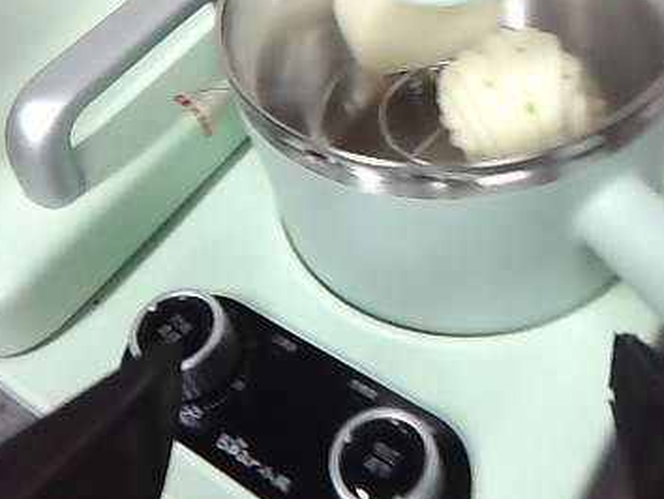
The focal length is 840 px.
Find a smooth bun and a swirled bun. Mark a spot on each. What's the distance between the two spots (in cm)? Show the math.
Smooth bun: at (387, 17), depth ≈ 32.3 cm
Swirled bun: at (522, 96), depth ≈ 28.3 cm
Difference across the image ≈ 5.6 cm
Depth difference = 32.3 − 28.3 = 4.0 cm
Total distance = √(difference across the image² + depth difference²) = √(5.6² + 4.0²) = 6.9 cm
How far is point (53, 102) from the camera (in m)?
0.297
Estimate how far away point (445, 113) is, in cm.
30.2
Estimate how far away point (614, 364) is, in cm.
12.1
